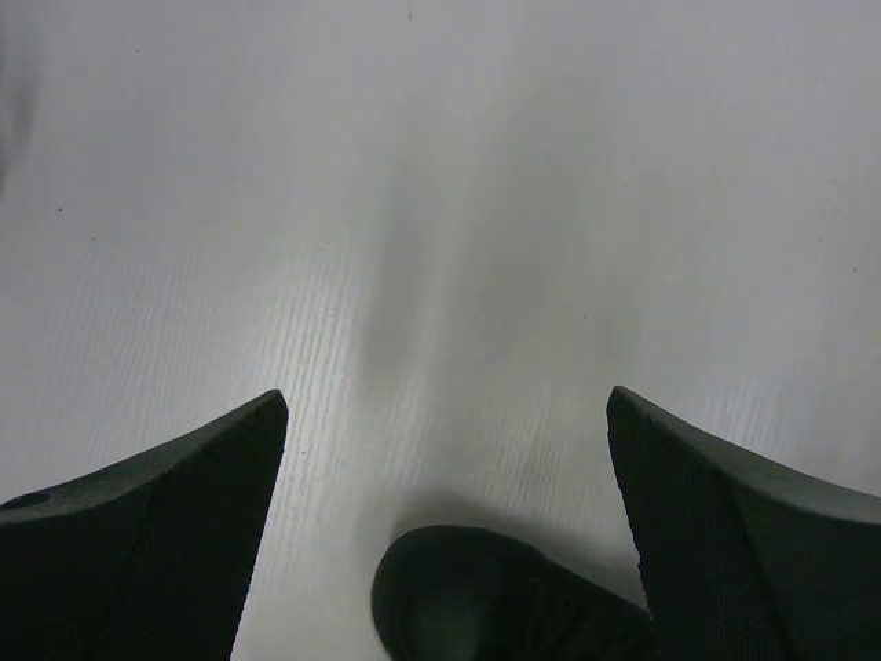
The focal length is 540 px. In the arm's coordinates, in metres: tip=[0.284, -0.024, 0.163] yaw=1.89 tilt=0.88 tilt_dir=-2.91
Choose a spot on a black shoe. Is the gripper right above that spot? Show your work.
Black shoe: at (460, 592)
Going straight down, the gripper lands at: (419, 365)
Offset right in the image ≈ 0.019 m
Offset up in the image ≈ -0.116 m
Image right, in the arm's axes = (cos(yaw), sin(yaw)) = (cos(1.89), sin(1.89)) = (-0.314, 0.949)
Image up, in the arm's axes = (-sin(yaw), cos(yaw)) = (-0.949, -0.314)
Move = offset right × image right + offset up × image up = 0.019 × (-0.314, 0.949) + (-0.116) × (-0.949, -0.314) = (0.104, 0.054) m
New position = tip + move = (0.284, -0.024) + (0.104, 0.054) = (0.388, 0.030) m
Distance to move = √(0.104² + 0.054²) = 0.117 m
Lined up (within 0.02 m)? 0.117 ≥ 0.02, so no
